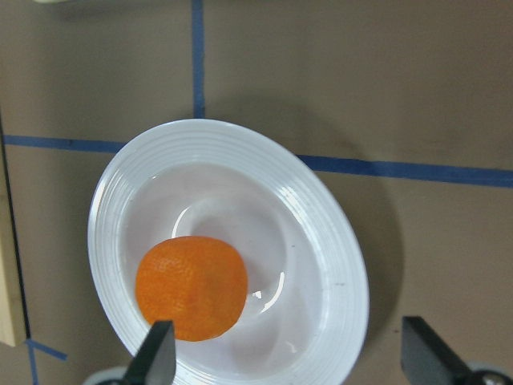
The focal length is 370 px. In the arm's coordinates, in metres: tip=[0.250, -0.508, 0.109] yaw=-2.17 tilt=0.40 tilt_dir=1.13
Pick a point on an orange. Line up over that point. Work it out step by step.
Orange: at (191, 280)
Spot straight below the gripper: (327, 266)
Gap right in the image ≈ -0.079 m
Gap up in the image ≈ -0.007 m
Image right, in the arm's axes = (cos(yaw), sin(yaw)) = (cos(-2.17), sin(-2.17)) = (-0.564, -0.826)
Image up, in the arm's axes = (-sin(yaw), cos(yaw)) = (0.826, -0.564)
Move = gap right · image right + gap up · image up = -0.079 · (-0.564, -0.826) + (-0.007) · (0.826, -0.564) = (0.039, 0.069) m
Target = tip + move = (0.250, -0.508) + (0.039, 0.069) = (0.289, -0.439) m
Length of the move = √(0.039² + 0.069²) = 0.079 m
Lined up before moving (within 0.02 m)? 0.079 ≥ 0.02, so no
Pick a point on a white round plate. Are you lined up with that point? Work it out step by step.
White round plate: at (193, 176)
Spot straight below the gripper: (327, 266)
Gap right in the image ≈ -0.101 m
Gap up in the image ≈ 0.054 m
Image right, in the arm's axes = (cos(yaw), sin(yaw)) = (cos(-2.17), sin(-2.17)) = (-0.564, -0.826)
Image up, in the arm's axes = (-sin(yaw), cos(yaw)) = (0.826, -0.564)
Move = gap right · image right + gap up · image up = -0.101 · (-0.564, -0.826) + 0.054 · (0.826, -0.564) = (0.102, 0.053) m
Target = tip + move = (0.250, -0.508) + (0.102, 0.053) = (0.352, -0.455) m
Length of the move = √(0.102² + 0.053²) = 0.115 m
Lined up (within 0.02 m)? 0.115 ≥ 0.02, so no
